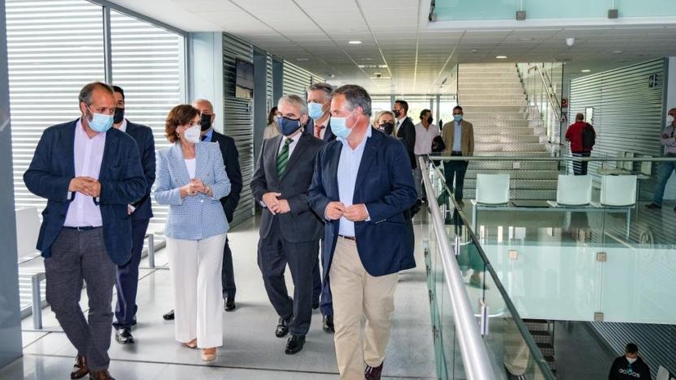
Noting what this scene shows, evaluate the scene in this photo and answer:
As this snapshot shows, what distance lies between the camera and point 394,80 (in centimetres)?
2250

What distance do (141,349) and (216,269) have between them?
0.89m

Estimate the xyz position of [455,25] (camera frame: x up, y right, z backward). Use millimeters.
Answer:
(2554, 1830, -9951)

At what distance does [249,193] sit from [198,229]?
23.0 ft

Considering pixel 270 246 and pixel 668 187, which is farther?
pixel 668 187

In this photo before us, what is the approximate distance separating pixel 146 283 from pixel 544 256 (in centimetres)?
697

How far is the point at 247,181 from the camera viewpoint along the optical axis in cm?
1130

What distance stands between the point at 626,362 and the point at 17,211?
758 cm

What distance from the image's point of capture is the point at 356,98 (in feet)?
11.7

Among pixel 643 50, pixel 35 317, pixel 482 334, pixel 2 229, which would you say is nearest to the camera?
pixel 482 334

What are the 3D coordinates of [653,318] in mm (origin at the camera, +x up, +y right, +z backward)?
(-2141, 5279, -10689)

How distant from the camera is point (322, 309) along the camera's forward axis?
4.54 m

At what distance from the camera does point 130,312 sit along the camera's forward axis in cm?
475

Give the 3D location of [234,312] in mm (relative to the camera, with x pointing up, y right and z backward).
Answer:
(-1041, -879, -5474)

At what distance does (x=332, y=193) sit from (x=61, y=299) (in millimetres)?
1637

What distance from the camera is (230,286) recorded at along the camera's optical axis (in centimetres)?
557

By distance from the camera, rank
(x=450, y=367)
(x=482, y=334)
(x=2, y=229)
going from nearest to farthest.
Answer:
(x=482, y=334), (x=450, y=367), (x=2, y=229)

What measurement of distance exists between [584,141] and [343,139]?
1287cm

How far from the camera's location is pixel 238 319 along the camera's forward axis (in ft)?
17.3

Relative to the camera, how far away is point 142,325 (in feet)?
16.8

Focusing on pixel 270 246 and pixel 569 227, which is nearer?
pixel 270 246

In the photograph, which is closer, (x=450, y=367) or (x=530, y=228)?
(x=450, y=367)

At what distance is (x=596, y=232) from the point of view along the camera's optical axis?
34.2ft
